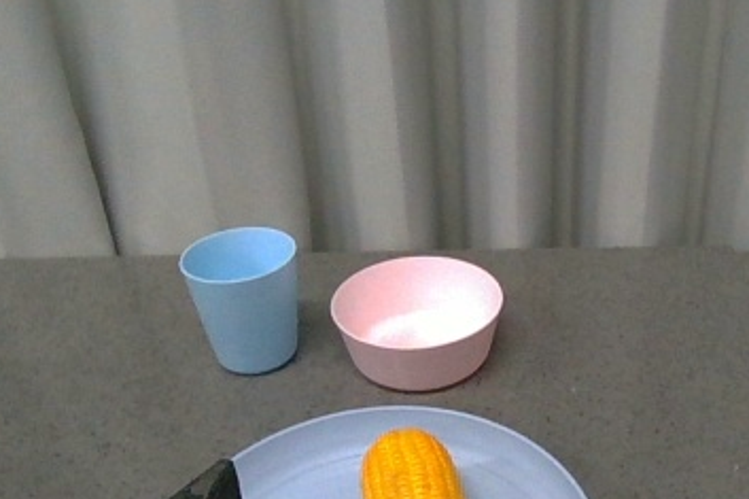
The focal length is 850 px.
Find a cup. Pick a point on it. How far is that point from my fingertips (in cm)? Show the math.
Where the fingertips would meet: pixel (565, 482), depth ≈ 10.0 cm
Cup: pixel (240, 323), depth ≈ 56.0 cm
Ahead = object depth - fingertip depth = 56.0 - 10.0 = 46.0 cm
Right of the fingertips ≈ -17.9 cm
Down from the fingertips ≈ -0.2 cm
Distance = √(ahead² + right² + down²) = √(46.0² + (-17.9)² + (-0.2)²) = 49.4 cm
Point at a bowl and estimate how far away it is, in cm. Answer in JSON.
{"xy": [416, 319], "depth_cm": 63.7}
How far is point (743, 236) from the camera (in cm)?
76.2
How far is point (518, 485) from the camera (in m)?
0.47
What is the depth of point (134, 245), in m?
0.76
